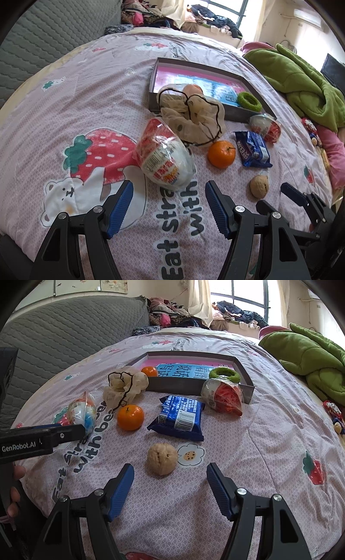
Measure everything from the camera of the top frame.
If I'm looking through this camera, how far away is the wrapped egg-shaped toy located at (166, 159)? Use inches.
Around 4.6 in

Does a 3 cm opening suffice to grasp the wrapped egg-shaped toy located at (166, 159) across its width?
No

